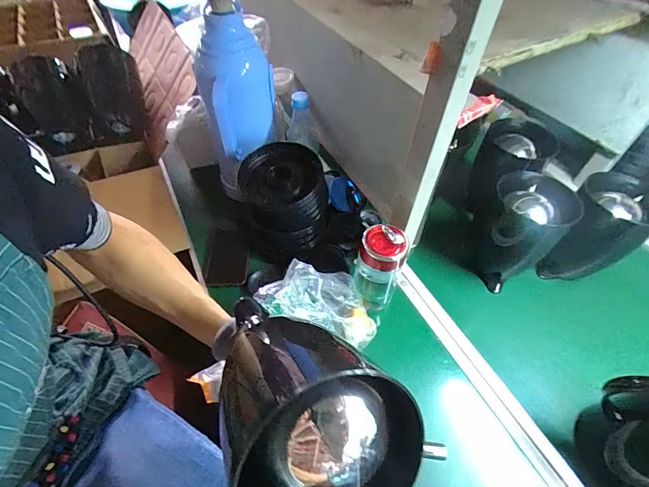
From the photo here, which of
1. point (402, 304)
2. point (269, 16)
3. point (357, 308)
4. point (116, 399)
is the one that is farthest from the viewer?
point (269, 16)

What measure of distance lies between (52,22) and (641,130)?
1684 millimetres

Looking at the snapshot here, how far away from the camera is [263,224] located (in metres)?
0.608

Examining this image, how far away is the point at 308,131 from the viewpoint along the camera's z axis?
89.2 centimetres

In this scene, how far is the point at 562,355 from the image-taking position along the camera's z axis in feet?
1.967

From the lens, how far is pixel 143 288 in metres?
0.402

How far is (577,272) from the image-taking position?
0.660 metres

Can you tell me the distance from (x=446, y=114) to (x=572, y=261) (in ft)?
1.465

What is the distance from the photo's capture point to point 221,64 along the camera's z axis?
54.6 cm

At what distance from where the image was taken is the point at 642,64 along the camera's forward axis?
710 mm

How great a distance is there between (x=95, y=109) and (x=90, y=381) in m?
0.613

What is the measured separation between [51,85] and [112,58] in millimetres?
150

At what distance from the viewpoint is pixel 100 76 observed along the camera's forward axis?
744 millimetres

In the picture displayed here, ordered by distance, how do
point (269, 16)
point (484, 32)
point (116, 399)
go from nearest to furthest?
point (484, 32), point (116, 399), point (269, 16)

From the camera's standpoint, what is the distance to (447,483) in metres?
0.453

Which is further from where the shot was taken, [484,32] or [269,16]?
[269,16]

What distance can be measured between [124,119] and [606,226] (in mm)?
971

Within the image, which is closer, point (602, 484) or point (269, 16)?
point (602, 484)

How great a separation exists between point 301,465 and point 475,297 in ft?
1.737

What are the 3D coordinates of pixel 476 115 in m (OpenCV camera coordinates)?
(0.194, -0.163, 0.437)

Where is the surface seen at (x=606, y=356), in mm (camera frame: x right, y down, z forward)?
(480, 193, 584)

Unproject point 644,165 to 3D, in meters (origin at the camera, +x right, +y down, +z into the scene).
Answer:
(0.771, -0.188, 0.827)

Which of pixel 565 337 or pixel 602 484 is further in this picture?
pixel 565 337
